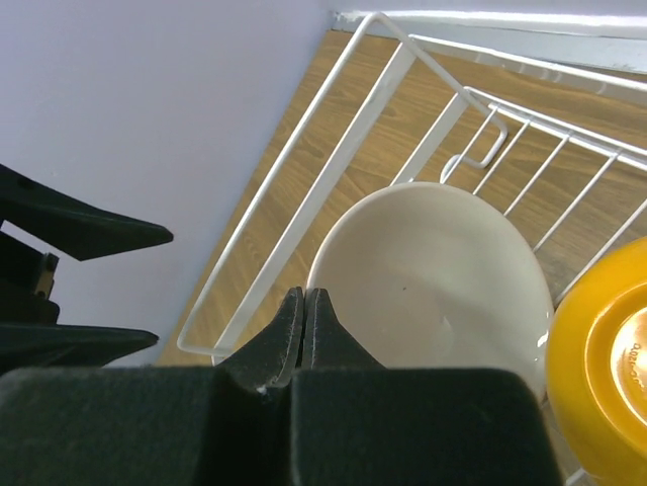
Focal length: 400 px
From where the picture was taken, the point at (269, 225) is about 21.5 in away.
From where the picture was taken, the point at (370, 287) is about 6.9 in away.
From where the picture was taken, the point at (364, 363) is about 3.2 in away.
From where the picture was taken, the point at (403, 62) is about 9.2 in away.
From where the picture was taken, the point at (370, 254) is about 6.8 in away.
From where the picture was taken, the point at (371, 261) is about 6.9 in away.
